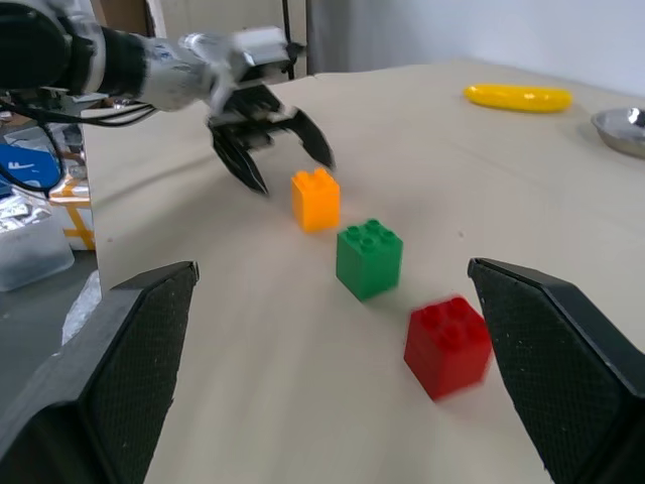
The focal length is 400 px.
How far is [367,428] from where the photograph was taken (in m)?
0.19

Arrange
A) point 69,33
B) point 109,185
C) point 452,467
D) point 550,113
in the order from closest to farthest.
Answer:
point 452,467, point 69,33, point 109,185, point 550,113

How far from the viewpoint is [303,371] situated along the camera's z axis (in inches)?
8.47

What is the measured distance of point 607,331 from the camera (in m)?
0.07

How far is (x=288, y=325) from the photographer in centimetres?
24.3

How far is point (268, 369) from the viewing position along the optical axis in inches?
8.51

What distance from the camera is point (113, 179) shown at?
0.40 meters

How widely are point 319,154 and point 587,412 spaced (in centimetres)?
34.4

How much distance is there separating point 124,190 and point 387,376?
0.31 meters

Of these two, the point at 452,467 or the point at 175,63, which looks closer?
the point at 452,467

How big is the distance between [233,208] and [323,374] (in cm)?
19.1

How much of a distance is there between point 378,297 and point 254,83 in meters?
0.21

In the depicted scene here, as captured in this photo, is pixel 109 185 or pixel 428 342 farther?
pixel 109 185

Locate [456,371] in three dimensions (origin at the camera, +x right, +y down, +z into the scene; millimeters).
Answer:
(64, 61, 185)

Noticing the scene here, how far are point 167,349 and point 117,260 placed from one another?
247 millimetres

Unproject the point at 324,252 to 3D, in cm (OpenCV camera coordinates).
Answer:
(0.4, 0.9, 30.3)

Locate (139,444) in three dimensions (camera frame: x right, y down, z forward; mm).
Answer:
(-31, 35, 67)

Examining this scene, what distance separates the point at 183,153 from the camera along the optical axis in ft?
1.50

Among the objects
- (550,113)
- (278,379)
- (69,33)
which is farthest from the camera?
(550,113)

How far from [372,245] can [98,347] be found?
0.633ft

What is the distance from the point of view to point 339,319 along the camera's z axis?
0.25 m

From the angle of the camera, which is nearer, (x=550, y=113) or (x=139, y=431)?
(x=139, y=431)

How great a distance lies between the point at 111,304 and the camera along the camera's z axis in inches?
2.83
